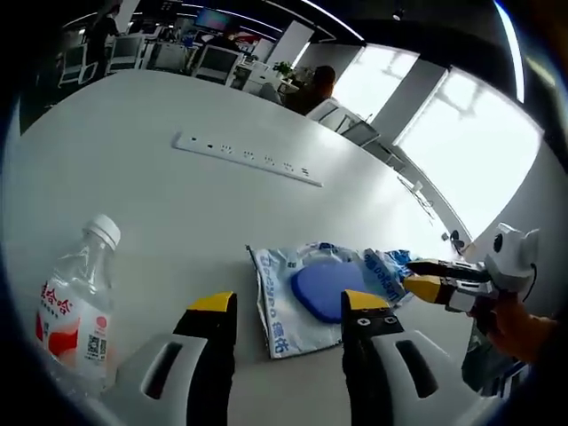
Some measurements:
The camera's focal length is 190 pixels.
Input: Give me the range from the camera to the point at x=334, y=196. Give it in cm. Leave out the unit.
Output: 38.5
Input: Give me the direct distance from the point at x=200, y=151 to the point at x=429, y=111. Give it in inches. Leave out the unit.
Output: 116.0
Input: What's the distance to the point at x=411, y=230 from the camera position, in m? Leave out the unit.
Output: 0.536
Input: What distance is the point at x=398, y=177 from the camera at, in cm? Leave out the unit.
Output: 118.4
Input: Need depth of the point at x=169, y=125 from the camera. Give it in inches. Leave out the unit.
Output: 10.6
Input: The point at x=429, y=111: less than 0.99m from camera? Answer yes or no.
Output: no
